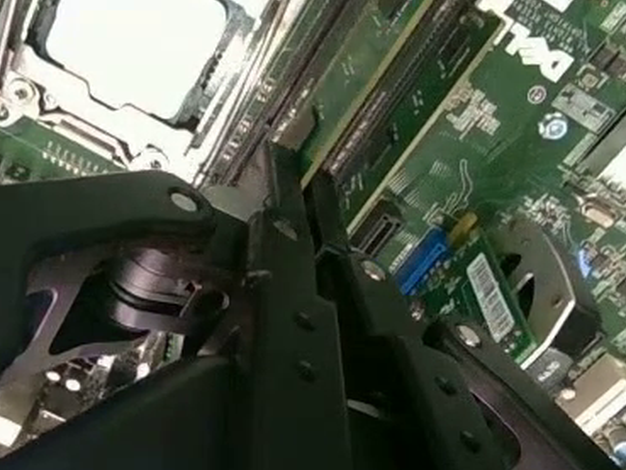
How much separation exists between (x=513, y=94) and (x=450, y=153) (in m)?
0.03

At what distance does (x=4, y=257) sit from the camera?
7.7 cm

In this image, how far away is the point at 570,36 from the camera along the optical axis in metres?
0.19

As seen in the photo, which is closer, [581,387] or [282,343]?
[282,343]

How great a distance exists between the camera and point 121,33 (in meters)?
0.18

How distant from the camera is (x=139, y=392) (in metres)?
0.08

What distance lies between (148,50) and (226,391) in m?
0.13

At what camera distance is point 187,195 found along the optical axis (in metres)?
0.12

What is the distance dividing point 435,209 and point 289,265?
0.12m

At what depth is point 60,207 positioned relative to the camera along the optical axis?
0.09m

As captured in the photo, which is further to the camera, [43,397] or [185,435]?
[43,397]

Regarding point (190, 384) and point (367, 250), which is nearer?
point (190, 384)

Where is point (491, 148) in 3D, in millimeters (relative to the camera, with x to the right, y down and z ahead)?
(54, -26, 211)

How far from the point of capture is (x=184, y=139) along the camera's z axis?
0.20 metres

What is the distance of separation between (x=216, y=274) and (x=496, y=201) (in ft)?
0.42

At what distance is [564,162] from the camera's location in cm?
21.3

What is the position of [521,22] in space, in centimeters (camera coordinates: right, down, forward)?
(5.8, -5.9, 19.3)

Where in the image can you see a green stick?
(385,50)
